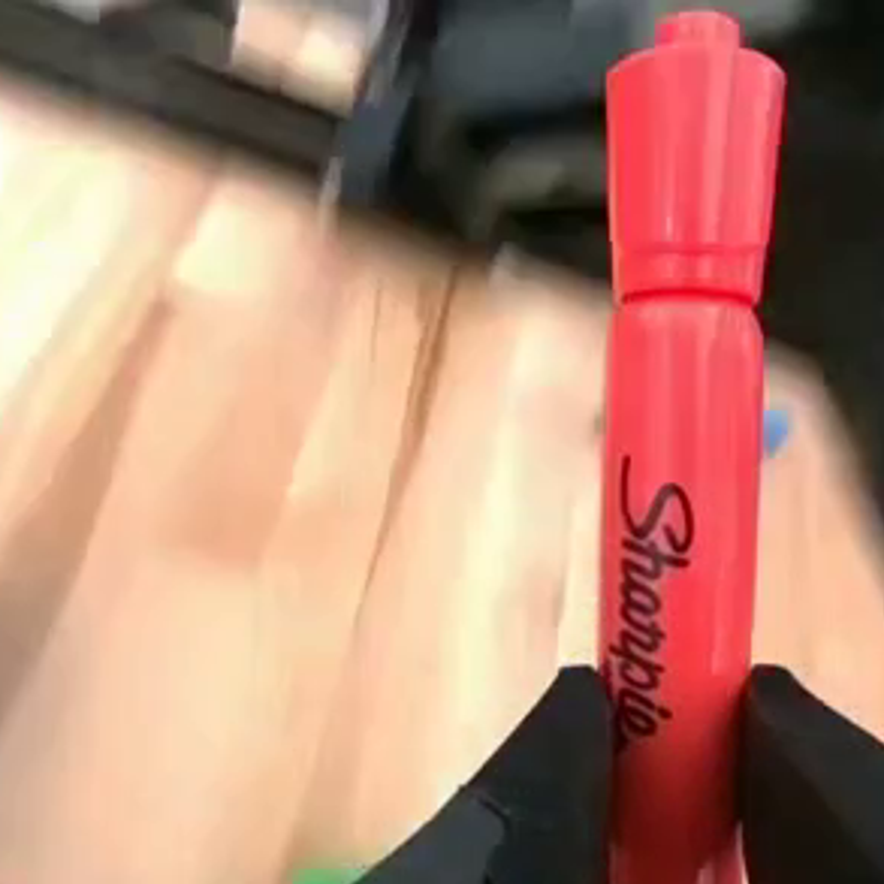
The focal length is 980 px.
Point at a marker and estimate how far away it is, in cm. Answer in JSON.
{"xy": [698, 89], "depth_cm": 9.7}
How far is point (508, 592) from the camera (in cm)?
46.8
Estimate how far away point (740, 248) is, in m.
0.099
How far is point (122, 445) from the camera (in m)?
0.437
